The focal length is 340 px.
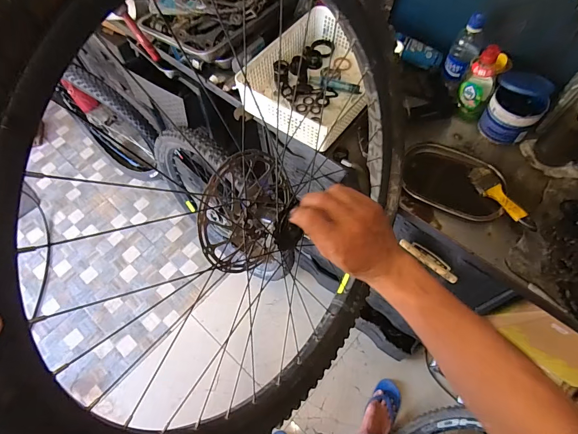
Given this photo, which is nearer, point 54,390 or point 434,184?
point 54,390

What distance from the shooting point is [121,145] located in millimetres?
1797

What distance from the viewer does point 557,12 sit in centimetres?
62.2

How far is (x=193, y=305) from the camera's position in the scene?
4.886 feet

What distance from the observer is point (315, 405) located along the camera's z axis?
1.253 m

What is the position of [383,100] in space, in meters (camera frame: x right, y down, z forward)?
(0.157, -0.192, 0.567)

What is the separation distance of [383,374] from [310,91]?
105.5 centimetres

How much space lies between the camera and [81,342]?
56.60 inches

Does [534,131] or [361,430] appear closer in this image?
[534,131]

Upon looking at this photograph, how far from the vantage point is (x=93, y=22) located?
0.783ft

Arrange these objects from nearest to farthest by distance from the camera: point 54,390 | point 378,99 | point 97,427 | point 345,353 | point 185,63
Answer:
point 54,390
point 97,427
point 378,99
point 185,63
point 345,353

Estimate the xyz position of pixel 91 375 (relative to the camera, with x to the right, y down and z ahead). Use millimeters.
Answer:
(-786, 635, 1344)

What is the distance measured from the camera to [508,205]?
2.072 ft

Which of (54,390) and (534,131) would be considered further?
(534,131)

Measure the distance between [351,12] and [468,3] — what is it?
0.403 m

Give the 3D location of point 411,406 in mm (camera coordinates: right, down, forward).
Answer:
(445, 688, 1192)

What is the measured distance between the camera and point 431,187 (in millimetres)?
1138

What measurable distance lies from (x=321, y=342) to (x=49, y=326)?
1.360 metres

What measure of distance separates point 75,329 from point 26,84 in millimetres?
1544

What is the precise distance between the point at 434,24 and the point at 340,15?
43.5 cm

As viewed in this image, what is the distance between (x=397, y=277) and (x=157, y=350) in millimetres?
1329

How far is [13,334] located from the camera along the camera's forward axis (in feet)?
0.771

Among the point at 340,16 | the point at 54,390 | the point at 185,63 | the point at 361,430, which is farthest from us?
the point at 361,430
